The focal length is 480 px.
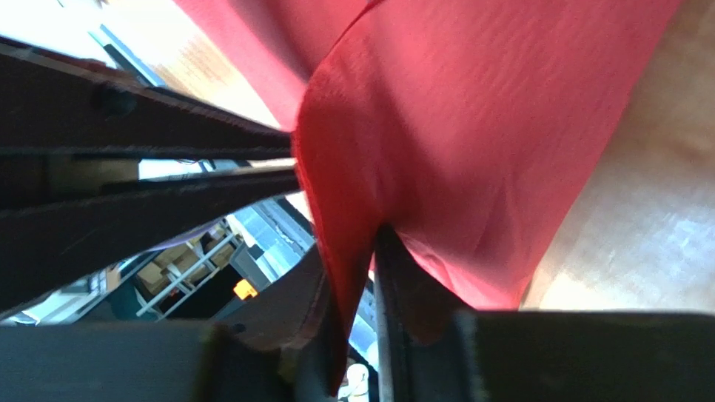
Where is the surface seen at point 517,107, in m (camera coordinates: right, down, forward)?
(0.029, -0.017, 0.085)

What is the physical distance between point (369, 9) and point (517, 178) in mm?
47

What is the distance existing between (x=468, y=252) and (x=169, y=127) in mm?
86

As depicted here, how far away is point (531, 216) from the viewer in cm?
10.9

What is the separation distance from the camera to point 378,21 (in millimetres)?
84

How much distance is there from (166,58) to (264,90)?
205mm

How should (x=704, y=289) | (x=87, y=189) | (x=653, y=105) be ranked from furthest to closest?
(x=87, y=189)
(x=704, y=289)
(x=653, y=105)

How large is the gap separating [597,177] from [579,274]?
0.04 metres

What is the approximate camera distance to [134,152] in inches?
4.47

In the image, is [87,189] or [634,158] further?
[87,189]

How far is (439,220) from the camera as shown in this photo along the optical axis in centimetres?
12.7

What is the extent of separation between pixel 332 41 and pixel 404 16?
0.156 ft

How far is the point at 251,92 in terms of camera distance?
0.23 m

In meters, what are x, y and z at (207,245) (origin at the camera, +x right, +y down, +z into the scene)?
(-1.484, 0.434, 4.756)

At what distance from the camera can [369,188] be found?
4.67 inches

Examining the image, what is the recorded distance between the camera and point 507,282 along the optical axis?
13.9 cm

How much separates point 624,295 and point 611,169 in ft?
0.14

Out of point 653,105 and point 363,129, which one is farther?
point 363,129

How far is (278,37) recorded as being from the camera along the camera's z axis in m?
0.14

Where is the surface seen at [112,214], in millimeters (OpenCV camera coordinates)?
(-57, 3, 111)

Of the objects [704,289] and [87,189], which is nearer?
[704,289]

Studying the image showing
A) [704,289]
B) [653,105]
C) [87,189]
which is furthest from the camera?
[87,189]

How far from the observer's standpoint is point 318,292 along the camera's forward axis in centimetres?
9.2
